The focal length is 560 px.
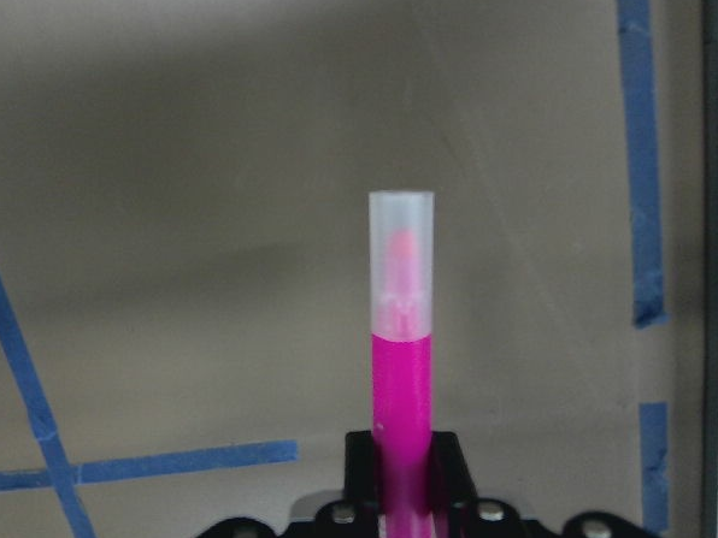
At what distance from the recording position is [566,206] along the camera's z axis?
191 mm

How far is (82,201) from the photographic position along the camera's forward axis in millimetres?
201

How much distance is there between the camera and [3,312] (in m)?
0.215

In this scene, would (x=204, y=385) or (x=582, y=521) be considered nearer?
(x=582, y=521)

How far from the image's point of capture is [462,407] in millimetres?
215

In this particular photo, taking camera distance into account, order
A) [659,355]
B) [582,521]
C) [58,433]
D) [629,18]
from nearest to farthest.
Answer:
[582,521]
[629,18]
[659,355]
[58,433]

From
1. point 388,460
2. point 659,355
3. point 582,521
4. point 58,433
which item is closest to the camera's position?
point 582,521

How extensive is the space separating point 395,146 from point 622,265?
0.294 feet

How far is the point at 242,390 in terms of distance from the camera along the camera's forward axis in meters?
0.219

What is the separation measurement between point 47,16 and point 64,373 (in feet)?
0.432

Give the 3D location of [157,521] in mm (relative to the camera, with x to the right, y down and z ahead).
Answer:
(-87, 109, 240)

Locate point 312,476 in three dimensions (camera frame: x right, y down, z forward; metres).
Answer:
(-0.019, 0.085, 0.228)

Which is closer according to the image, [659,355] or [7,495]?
[659,355]

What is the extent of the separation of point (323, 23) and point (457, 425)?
153 mm

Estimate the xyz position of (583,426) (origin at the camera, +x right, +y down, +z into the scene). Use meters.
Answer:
(0.086, 0.060, 0.214)

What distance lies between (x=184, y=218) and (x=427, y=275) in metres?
0.102

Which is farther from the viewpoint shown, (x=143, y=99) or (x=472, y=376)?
(x=472, y=376)

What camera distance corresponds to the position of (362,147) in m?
0.190

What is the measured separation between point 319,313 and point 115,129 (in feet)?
0.317

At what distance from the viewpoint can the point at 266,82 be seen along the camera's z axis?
18.5 cm

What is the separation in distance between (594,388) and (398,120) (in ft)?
0.402

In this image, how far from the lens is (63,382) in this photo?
223mm

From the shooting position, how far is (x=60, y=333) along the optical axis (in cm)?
21.7
